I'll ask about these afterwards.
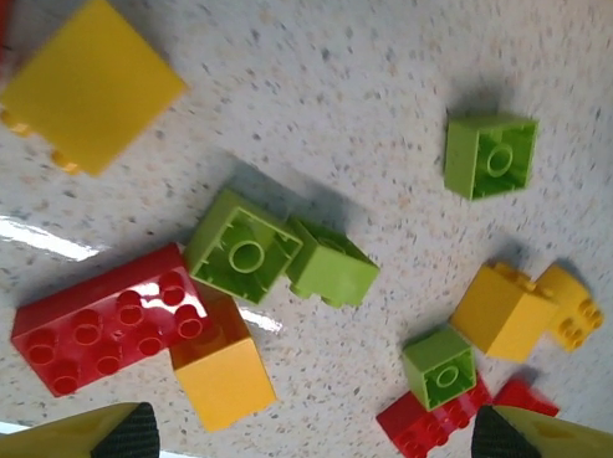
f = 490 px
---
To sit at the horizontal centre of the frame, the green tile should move left.
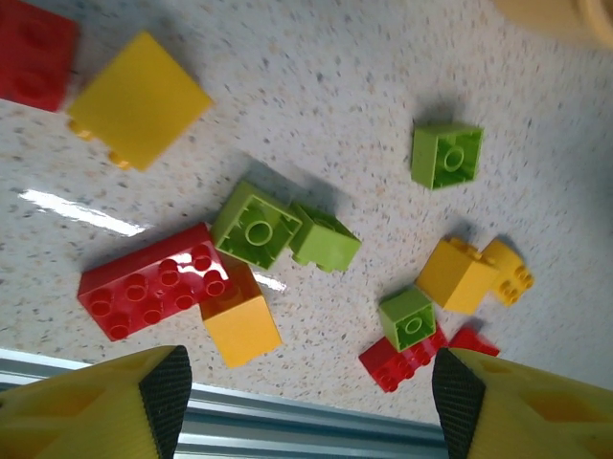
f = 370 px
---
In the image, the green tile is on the right.
